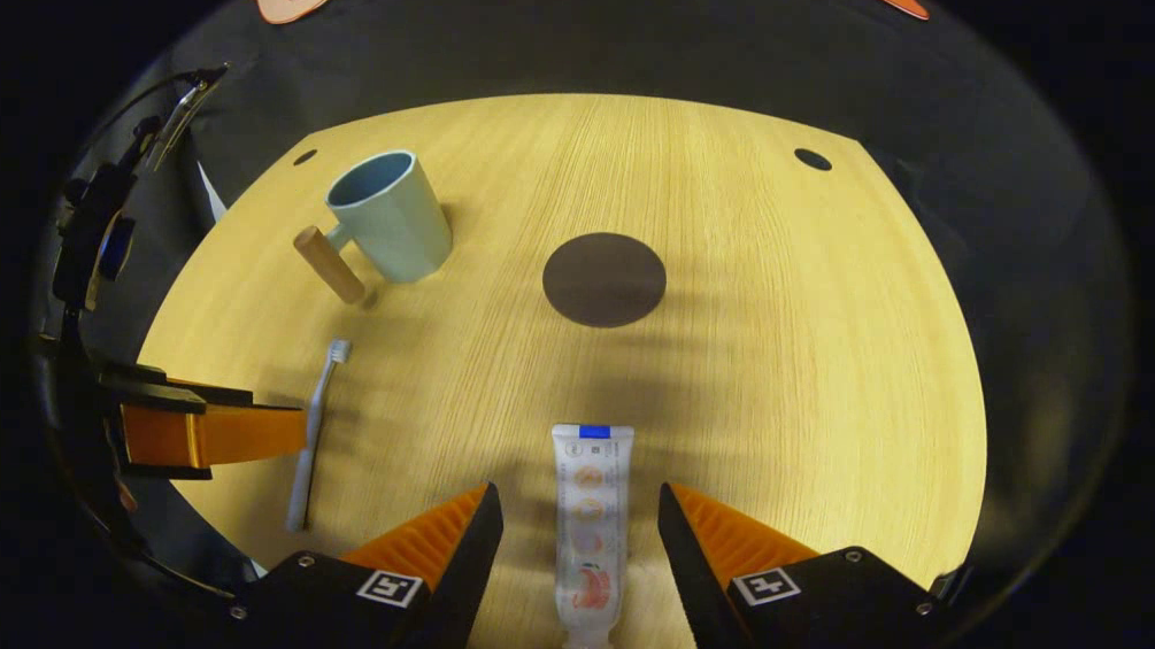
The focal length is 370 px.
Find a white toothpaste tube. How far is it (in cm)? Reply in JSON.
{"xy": [594, 446], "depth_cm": 18.2}
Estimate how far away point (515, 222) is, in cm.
27.9
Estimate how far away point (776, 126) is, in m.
0.390
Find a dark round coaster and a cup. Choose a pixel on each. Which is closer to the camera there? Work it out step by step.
Dark round coaster: pixel (603, 279), depth ≈ 24.1 cm
Cup: pixel (379, 196), depth ≈ 18.1 cm
Comparison: 18.1 < 24.1
Closer to the camera: cup
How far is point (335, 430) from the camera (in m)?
0.195
